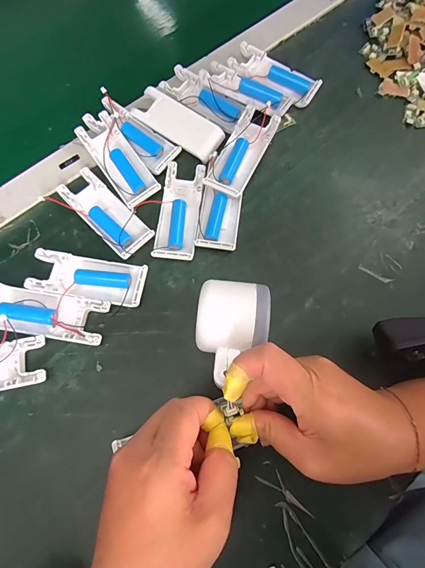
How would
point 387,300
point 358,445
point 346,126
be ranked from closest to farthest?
point 358,445 → point 387,300 → point 346,126

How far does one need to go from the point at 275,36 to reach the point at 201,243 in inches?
11.65

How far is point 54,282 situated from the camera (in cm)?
30.5

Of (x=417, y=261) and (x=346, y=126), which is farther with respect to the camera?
(x=346, y=126)

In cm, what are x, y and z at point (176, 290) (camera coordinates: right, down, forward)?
(-3.4, 0.6, 30.9)

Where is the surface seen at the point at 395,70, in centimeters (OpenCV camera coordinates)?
(21.4, -25.0, 38.5)

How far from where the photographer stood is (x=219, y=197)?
323mm

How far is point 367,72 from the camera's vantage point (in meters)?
0.393

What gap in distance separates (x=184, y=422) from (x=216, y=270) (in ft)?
0.504

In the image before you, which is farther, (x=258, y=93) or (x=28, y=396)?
(x=258, y=93)

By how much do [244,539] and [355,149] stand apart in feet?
1.250

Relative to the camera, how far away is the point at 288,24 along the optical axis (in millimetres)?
416

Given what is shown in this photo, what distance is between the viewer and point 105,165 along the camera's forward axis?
0.340 m

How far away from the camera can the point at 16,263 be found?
12.22 inches

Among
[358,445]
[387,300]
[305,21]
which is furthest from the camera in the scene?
[305,21]

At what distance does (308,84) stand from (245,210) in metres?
0.171

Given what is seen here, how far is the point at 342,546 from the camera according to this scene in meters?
0.244

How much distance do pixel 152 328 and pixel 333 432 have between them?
0.169m

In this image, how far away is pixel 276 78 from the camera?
377mm

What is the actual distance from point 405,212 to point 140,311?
28.3 cm

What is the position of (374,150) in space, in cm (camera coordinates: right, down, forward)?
(17.8, -14.6, 36.1)

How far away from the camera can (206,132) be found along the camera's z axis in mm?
349
